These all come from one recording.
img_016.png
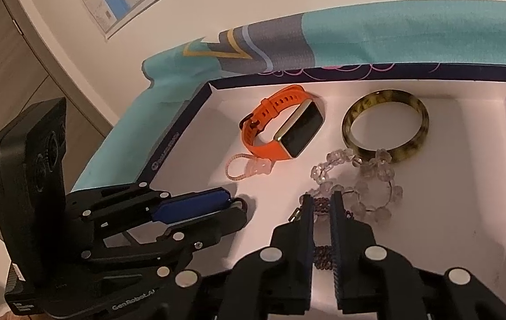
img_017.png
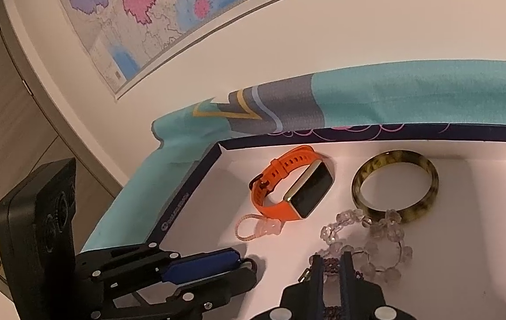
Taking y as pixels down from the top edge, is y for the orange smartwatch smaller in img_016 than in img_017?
yes
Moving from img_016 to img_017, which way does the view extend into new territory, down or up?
up
